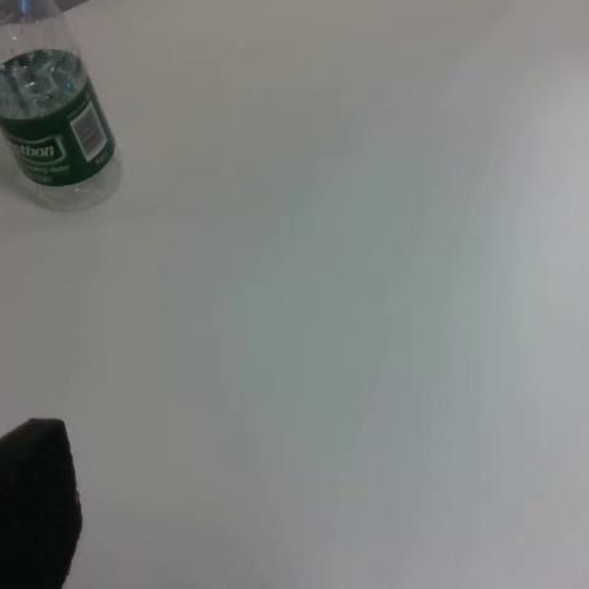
Question: Please find the distance between the bottle and the gripper's fingertips. (in millimetres) No need to be exact. Write numbers in words.
Answer: three hundred sixty millimetres

